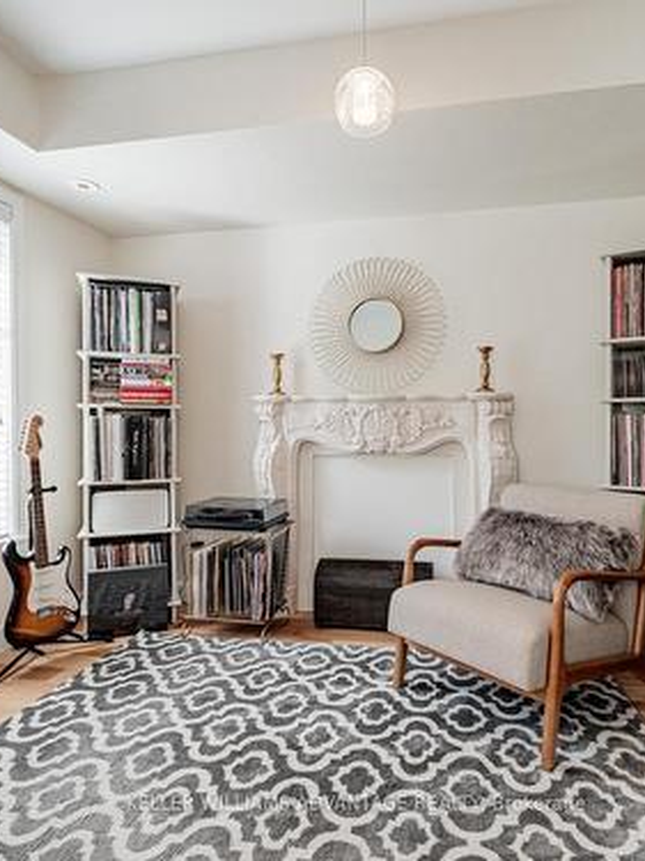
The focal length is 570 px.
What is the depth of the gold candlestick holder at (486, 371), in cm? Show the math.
Endpoints: (485, 344), (485, 392)
Actual size ≈ 26.4 cm
Apparent size = 392 − 344 = 48 px
Distance from the camera = focal length × actual size ÷ apparent size = 570 × 26.4 ÷ 48 = 313.5 cm
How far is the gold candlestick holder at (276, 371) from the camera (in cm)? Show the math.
Endpoints: (277, 352), (277, 395)
Actual size ≈ 25.5 cm
Apparent size = 395 − 352 = 43 px
Distance from the camera = focal length × actual size ÷ apparent size = 570 × 25.5 ÷ 43 = 338.0 cm
